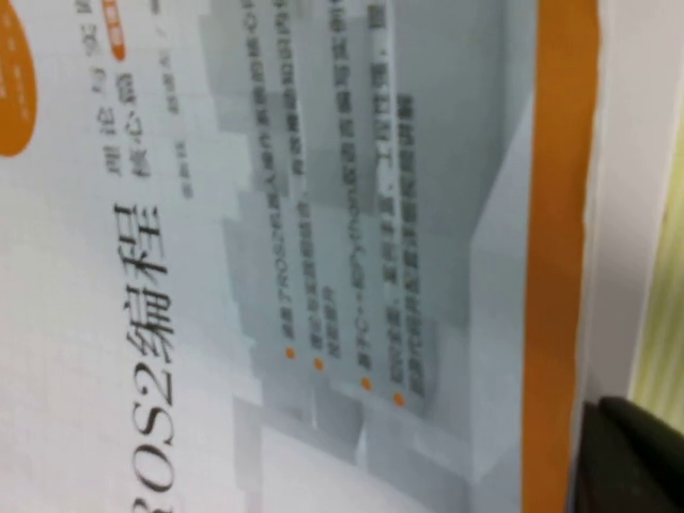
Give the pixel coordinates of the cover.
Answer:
[321,214]

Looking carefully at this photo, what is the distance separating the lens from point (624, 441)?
3.83 inches

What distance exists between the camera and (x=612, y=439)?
97 mm

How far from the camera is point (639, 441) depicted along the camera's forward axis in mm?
97
